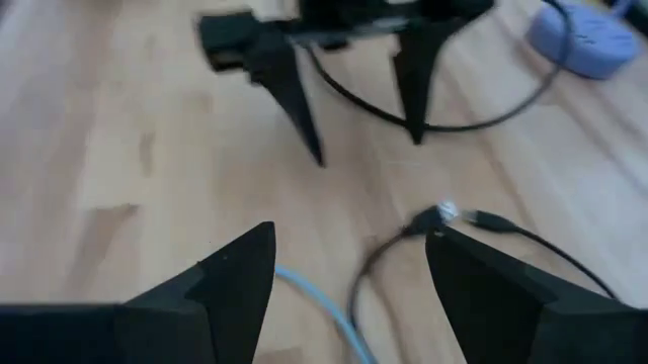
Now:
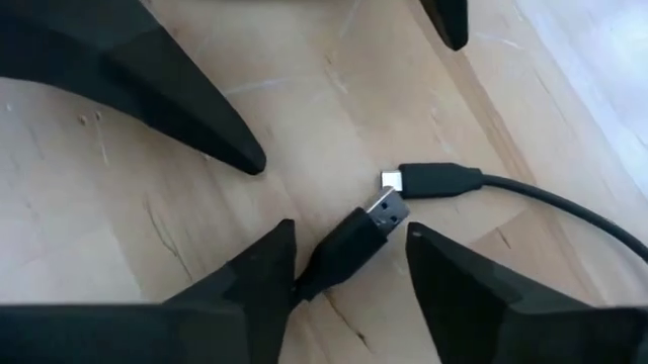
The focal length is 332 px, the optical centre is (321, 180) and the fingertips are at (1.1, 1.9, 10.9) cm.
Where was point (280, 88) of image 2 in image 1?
[413, 166]
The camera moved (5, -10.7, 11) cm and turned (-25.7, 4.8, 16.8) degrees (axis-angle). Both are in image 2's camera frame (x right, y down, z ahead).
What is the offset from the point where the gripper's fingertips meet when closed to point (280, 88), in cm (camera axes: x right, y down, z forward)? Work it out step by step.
In image 1: (413, 166)
Lens distortion: small
With the camera's turn undone = (413, 166) rotated by (25.7, -4.8, -16.8) degrees = (362, -20)
Shift in y = -20 - 88 = -108 px
Pixels from centre = -20 - 180 = -200 px
Depth = (focal length × move down - pixels from centre × move ahead) / shift = (332 × (-10.7) - (-200) × 11) / (-108) = (-3552.4 - (-2200)) / (-108) = -1352.4 / (-108) = 12.5 cm
Right of the camera = (x - centre x) × depth / focal length = (280 - 321) × 12.5 / 332 = -1.5 cm
Down from the camera = (y - centre y) × depth / focal length = (88 - 180) × 12.5 / 332 = -3.5 cm
Offset = (right, down, depth) - fingertips = (-1.5, -3.5, 12.5) - (1.1, 1.9, 10.9) = (-2.6, -5.4, 1.6) cm
Would closing now pinch that exact spot? no
